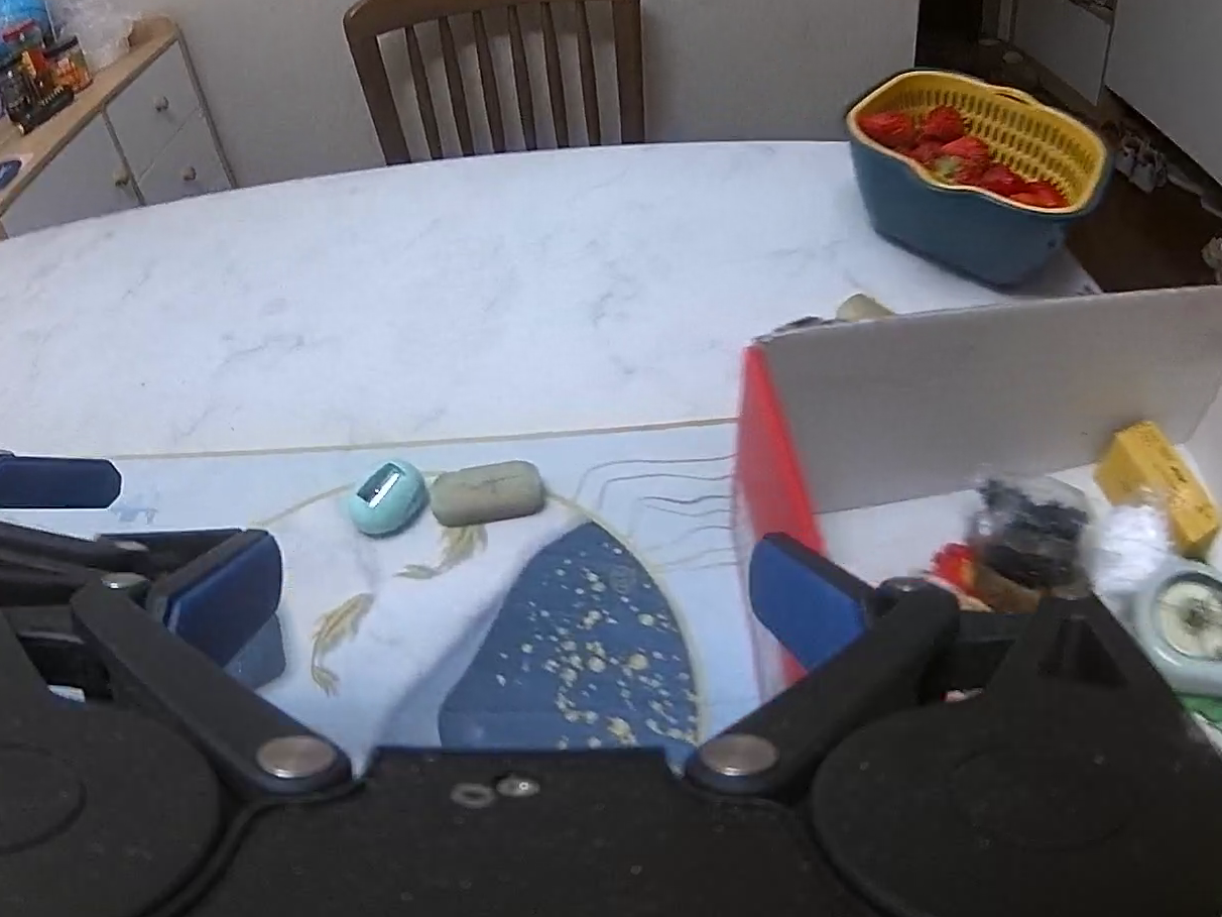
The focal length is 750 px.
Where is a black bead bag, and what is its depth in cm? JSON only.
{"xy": [1025, 520], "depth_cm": 25.1}
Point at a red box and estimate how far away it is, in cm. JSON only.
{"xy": [774, 484], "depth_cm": 22.9}
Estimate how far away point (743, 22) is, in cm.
113.8
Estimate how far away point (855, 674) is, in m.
0.069
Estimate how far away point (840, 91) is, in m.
1.210
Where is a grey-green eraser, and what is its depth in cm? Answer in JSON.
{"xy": [487, 491], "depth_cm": 34.2}
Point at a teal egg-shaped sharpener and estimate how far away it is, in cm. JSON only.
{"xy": [386, 496], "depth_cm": 34.3}
